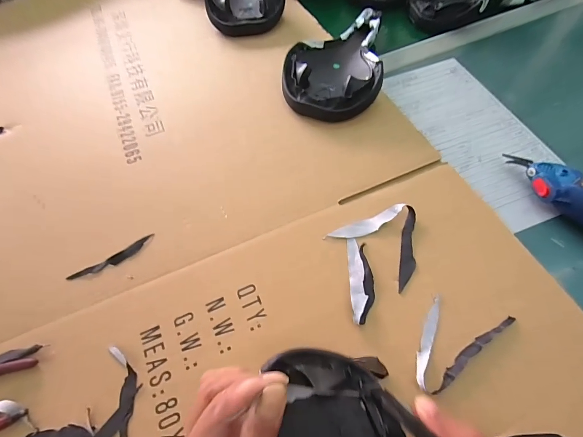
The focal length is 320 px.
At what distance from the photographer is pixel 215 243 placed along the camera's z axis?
37.2 centimetres

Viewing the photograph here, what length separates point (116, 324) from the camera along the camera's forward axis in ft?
1.078

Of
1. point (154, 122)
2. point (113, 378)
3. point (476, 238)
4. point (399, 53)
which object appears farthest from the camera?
point (399, 53)

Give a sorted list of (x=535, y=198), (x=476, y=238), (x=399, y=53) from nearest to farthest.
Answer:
(x=476, y=238) < (x=535, y=198) < (x=399, y=53)

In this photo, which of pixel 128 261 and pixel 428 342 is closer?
pixel 428 342

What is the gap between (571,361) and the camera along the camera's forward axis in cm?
29.6

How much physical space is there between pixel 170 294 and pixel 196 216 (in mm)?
93

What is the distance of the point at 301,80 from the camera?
1.488ft

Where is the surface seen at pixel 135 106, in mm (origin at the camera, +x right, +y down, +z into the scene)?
(-238, -170, 491)

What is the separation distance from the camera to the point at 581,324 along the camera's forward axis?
0.308 m

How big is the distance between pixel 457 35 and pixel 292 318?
0.574 metres

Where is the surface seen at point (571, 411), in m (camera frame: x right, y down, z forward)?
(0.239, 0.165, 0.275)

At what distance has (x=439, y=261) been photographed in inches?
13.46

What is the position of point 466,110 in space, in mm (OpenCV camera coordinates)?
(254, -158, 469)

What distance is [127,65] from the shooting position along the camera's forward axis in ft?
1.765

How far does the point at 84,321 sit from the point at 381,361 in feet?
0.973

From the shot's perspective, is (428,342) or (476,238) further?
(476,238)

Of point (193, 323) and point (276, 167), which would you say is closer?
point (193, 323)

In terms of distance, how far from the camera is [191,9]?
24.80 inches

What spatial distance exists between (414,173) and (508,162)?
0.396 feet

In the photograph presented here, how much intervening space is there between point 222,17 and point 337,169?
37.7 centimetres

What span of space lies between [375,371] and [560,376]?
0.548 ft

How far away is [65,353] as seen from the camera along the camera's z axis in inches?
12.37
